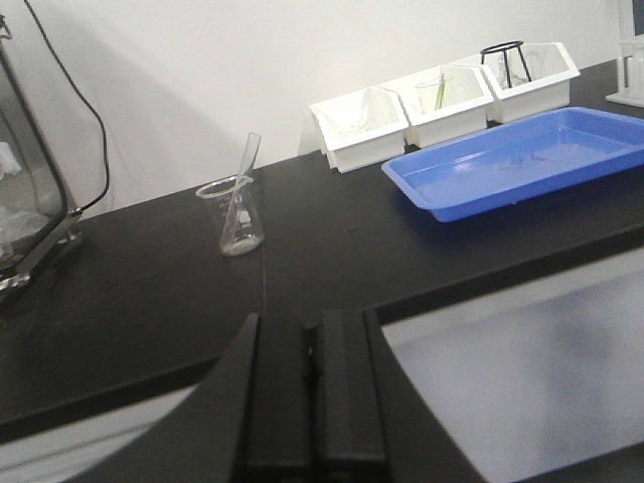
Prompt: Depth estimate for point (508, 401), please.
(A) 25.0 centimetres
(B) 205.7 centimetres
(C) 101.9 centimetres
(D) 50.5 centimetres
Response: (C) 101.9 centimetres

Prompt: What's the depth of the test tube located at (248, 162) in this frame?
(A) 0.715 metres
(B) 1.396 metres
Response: (A) 0.715 metres

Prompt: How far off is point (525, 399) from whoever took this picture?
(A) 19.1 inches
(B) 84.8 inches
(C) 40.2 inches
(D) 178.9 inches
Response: (C) 40.2 inches

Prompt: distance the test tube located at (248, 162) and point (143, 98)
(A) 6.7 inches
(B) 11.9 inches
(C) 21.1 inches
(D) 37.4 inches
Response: (C) 21.1 inches

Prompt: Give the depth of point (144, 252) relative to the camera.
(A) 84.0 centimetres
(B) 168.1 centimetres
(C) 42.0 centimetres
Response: (A) 84.0 centimetres

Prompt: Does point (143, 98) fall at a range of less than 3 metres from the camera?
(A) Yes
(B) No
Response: (A) Yes

